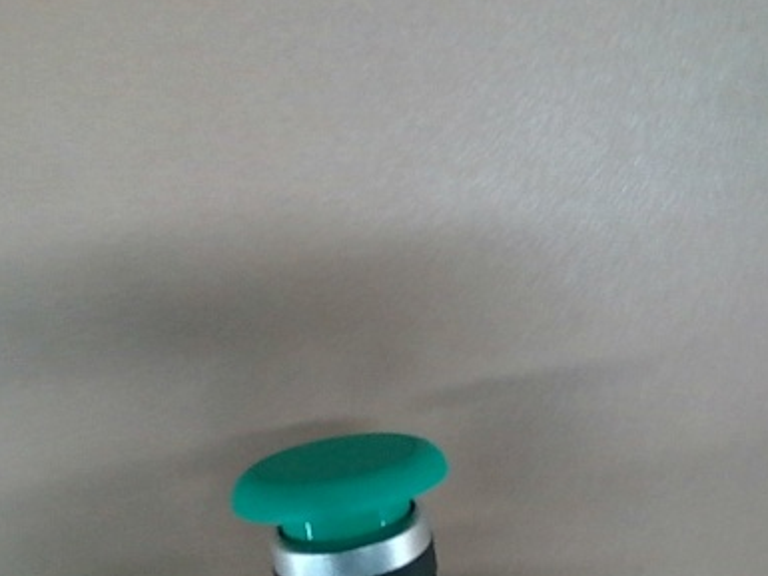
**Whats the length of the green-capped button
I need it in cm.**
About 3.8 centimeters

